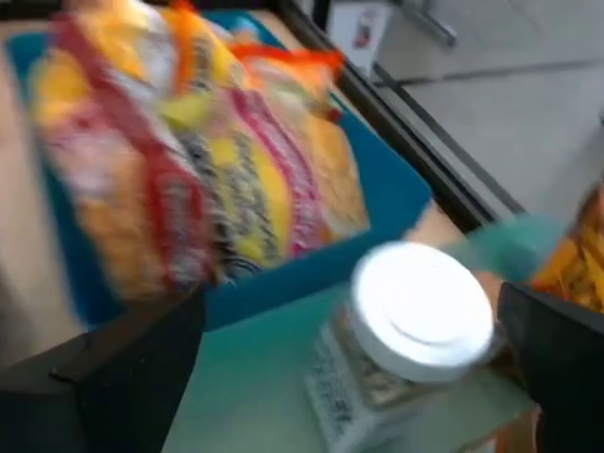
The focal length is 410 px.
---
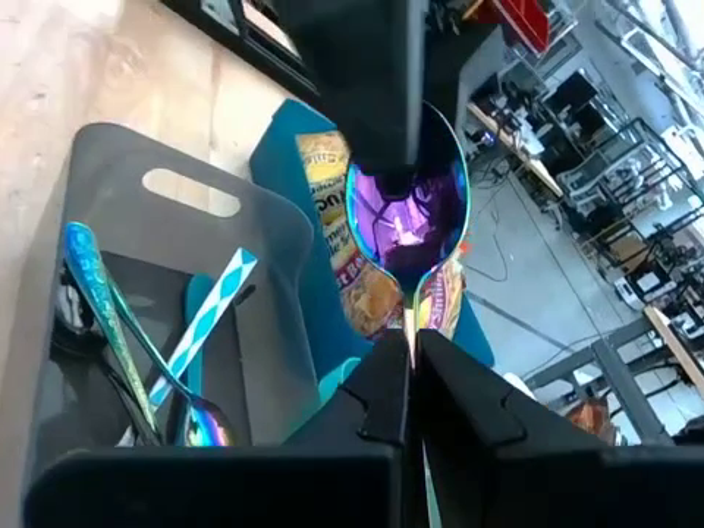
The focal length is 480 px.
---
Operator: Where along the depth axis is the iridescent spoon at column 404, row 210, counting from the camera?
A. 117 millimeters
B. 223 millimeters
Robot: A.
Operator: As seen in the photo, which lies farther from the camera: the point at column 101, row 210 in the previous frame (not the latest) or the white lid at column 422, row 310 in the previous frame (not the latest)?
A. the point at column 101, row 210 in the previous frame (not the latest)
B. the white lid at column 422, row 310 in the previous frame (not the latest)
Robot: A.
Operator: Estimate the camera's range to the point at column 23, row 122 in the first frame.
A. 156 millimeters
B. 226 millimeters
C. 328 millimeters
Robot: C.
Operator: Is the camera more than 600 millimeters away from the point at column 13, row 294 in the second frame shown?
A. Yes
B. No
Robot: B.
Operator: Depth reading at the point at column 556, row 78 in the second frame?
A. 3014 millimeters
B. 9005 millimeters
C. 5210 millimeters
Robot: C.
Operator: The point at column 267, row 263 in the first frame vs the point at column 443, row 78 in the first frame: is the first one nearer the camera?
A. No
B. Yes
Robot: B.
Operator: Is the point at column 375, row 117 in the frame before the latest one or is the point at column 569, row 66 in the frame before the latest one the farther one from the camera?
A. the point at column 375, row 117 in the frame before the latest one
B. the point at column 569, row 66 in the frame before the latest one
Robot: B.
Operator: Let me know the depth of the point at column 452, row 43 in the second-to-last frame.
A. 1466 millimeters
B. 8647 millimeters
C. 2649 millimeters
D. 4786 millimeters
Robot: C.
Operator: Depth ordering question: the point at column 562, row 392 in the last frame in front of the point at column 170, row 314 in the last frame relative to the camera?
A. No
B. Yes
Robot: A.
